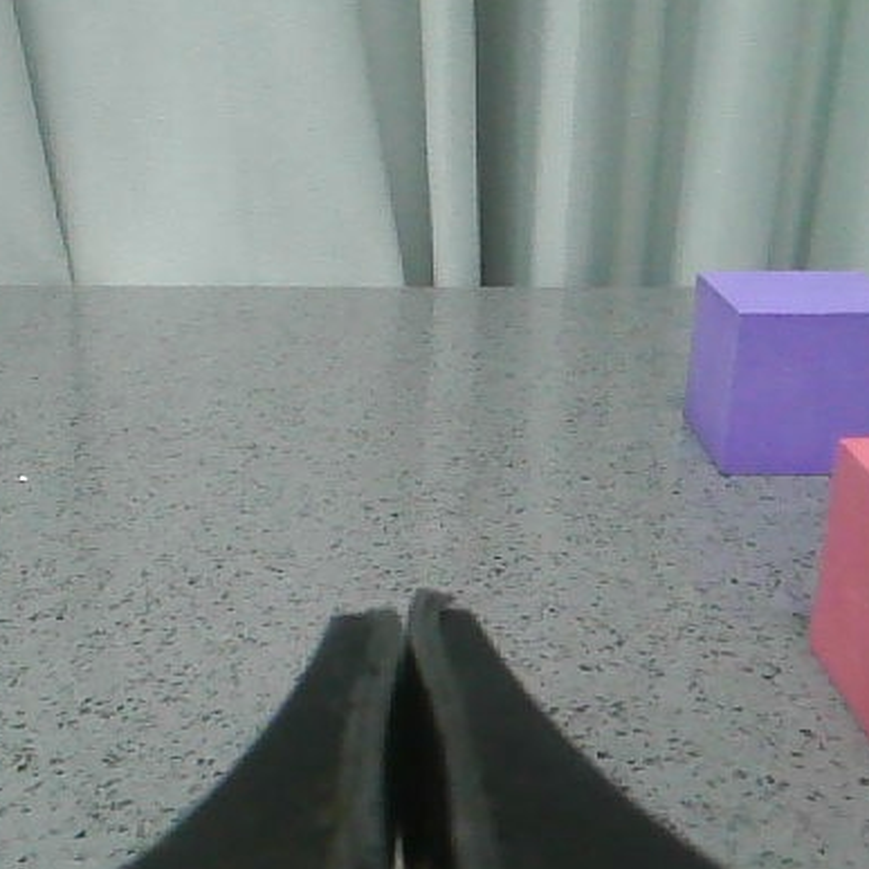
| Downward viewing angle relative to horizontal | 22° |
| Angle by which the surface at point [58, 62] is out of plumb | 0° |
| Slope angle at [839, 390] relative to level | 90° |
